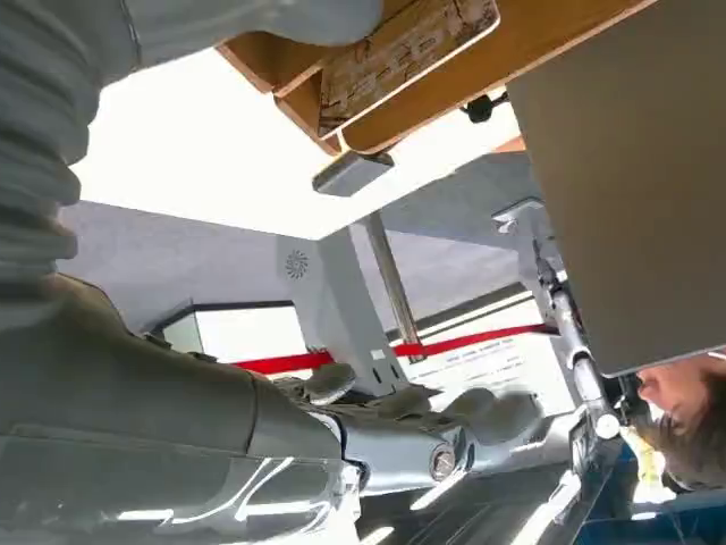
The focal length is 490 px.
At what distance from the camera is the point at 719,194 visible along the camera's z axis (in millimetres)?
227

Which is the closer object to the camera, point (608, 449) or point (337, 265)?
point (337, 265)

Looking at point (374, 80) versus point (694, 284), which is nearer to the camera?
point (374, 80)

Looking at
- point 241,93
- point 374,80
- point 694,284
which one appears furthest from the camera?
point 241,93

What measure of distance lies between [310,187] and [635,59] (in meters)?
0.34

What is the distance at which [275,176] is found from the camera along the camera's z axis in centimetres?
48.8

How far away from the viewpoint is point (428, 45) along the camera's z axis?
0.12m

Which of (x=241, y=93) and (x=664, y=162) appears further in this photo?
(x=241, y=93)

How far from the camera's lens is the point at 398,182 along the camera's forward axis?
0.57 metres

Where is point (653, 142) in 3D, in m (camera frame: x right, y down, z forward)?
(0.160, -0.072, 0.255)

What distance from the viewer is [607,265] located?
251mm

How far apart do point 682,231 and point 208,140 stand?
0.33 m

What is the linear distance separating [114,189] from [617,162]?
384mm

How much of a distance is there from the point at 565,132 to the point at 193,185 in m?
0.33

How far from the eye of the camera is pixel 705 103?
0.24 meters

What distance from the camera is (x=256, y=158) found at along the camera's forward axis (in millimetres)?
447

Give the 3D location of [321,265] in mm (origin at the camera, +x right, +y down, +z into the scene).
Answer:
(-124, -23, 1545)

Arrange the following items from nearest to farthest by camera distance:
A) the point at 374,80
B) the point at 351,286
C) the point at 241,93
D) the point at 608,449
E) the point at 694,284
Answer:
1. the point at 374,80
2. the point at 694,284
3. the point at 241,93
4. the point at 351,286
5. the point at 608,449

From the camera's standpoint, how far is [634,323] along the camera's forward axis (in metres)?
0.23

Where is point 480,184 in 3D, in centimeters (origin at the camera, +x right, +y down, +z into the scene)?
(74.7, -55.6, 305.7)

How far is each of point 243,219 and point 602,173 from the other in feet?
1.33

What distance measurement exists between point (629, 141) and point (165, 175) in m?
0.35

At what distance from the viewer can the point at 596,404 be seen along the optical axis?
1.79m
